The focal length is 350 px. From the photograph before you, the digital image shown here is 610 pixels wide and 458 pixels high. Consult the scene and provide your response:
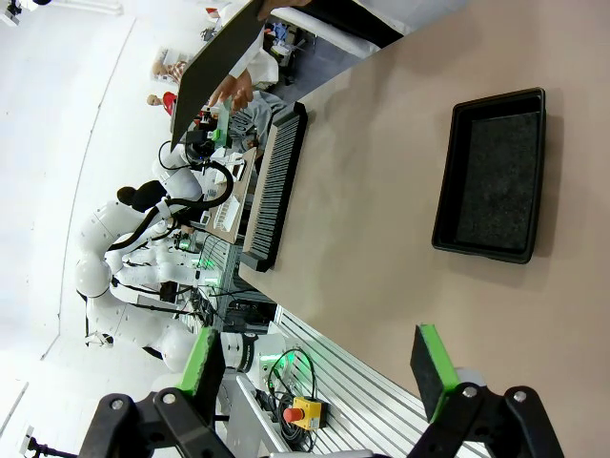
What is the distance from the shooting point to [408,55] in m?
0.55

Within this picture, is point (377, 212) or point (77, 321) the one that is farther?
point (77, 321)

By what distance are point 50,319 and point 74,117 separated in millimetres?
3274

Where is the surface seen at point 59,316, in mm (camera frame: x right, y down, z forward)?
(-4111, 1315, 4529)

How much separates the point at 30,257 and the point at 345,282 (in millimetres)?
5701

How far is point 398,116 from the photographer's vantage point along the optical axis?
552 mm

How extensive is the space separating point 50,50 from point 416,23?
5.88 meters

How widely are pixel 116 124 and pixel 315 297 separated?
17.407ft

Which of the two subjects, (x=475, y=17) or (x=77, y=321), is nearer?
(x=475, y=17)

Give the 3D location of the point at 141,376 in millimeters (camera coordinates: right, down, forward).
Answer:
(-2325, 1954, 4145)

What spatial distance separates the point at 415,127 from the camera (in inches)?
20.05

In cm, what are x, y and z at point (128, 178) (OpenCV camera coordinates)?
(-284.6, -92.2, 488.4)

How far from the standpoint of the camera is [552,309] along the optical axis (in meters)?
0.27

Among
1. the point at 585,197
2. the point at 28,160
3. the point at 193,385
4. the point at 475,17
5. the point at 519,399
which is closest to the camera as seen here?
the point at 519,399

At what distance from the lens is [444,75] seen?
1.513 feet

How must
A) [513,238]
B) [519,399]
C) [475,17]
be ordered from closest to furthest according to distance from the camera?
[519,399]
[513,238]
[475,17]

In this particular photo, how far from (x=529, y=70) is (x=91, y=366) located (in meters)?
5.32

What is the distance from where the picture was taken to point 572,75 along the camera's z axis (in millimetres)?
265

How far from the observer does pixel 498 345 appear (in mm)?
313

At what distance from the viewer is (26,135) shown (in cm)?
381.8

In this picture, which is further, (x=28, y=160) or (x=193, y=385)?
(x=28, y=160)

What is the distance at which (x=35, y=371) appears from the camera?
3242mm

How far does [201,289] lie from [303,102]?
1.52 m
